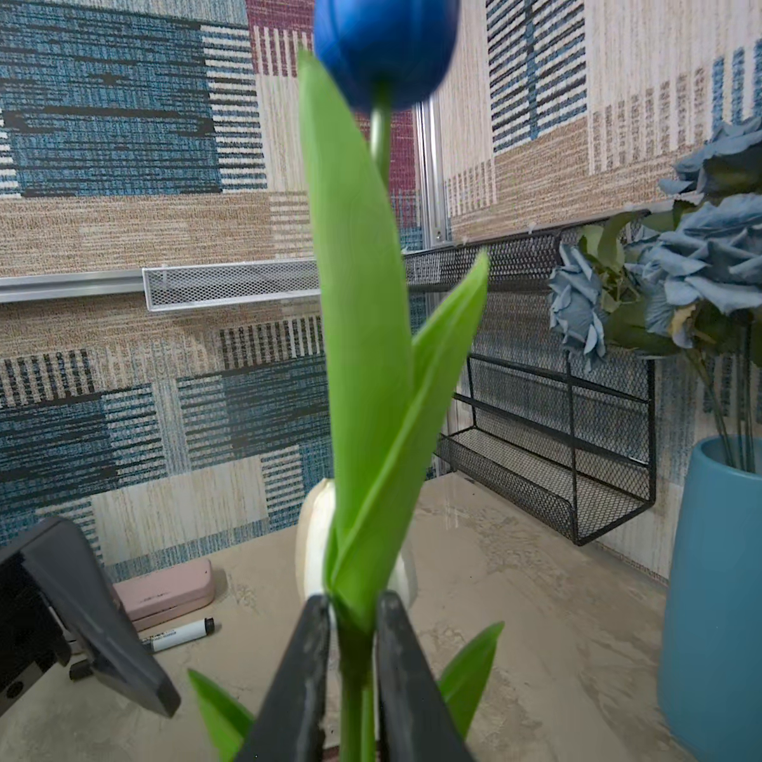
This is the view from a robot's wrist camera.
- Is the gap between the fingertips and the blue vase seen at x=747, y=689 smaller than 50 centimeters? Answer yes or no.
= yes
